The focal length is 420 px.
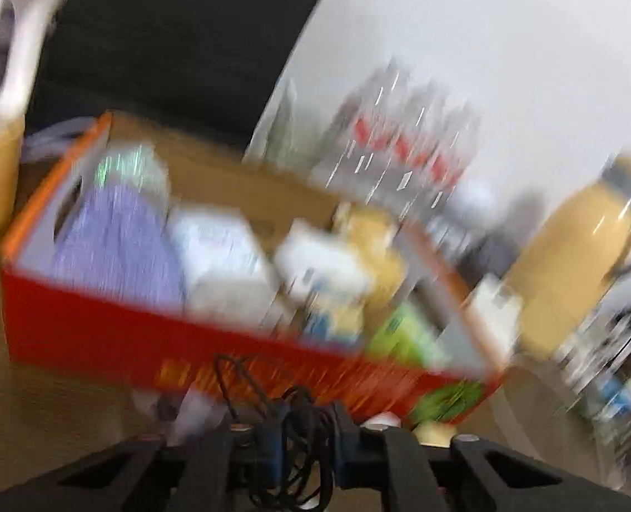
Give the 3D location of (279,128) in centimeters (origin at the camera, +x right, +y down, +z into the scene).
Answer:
(-4.5, -16.5, 51.7)

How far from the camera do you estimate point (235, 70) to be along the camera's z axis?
1.283ft

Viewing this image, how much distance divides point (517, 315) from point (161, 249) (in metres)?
0.43

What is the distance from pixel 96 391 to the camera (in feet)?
0.64

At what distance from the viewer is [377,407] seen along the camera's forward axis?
260 mm

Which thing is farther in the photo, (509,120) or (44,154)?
(509,120)

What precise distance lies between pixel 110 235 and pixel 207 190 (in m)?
0.14

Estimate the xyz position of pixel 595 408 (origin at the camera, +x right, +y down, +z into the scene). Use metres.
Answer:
(0.412, 0.209, 0.476)

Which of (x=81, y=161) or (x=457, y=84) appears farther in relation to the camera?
(x=457, y=84)

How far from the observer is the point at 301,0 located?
359 mm

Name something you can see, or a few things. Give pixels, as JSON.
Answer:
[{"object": "tangled black cable", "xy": [294, 468]}]

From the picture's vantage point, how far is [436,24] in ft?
1.59

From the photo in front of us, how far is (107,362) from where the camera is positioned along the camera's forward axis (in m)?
0.19

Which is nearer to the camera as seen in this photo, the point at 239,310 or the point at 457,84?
the point at 239,310

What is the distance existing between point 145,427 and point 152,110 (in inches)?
13.01

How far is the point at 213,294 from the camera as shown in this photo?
265 mm

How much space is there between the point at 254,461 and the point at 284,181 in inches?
13.18

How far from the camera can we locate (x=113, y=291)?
0.23 m
